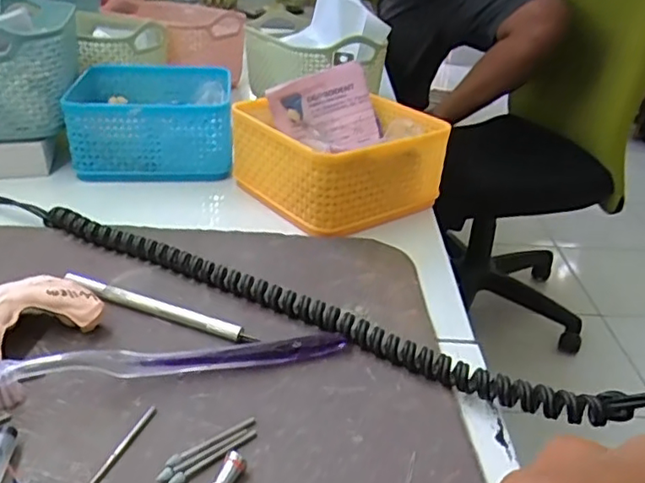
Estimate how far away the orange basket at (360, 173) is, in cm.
47.9
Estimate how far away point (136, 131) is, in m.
0.502
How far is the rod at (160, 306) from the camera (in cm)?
32.8
